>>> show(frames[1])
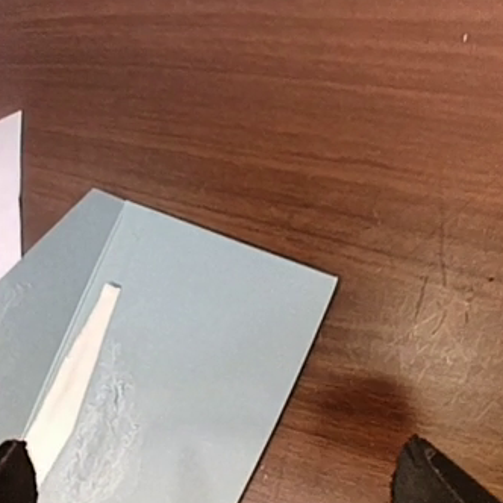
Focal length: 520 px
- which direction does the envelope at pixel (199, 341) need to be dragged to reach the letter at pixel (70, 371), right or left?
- Left
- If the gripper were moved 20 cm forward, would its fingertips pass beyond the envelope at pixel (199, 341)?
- Yes
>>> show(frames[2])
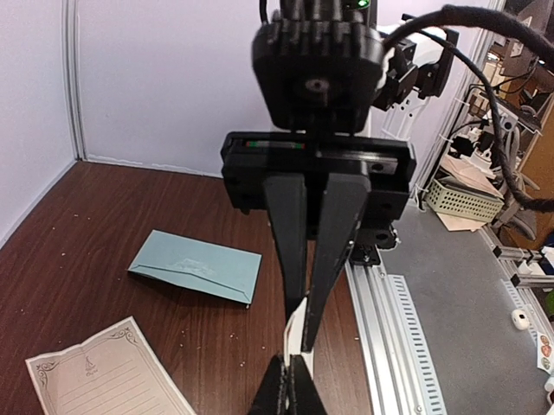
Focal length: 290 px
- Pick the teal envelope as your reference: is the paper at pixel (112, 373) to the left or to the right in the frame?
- Left
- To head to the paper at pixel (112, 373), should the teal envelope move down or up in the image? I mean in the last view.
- Down
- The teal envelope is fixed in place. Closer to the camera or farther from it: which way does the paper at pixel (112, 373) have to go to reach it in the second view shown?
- Farther
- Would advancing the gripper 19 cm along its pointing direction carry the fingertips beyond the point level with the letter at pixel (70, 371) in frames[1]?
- Yes
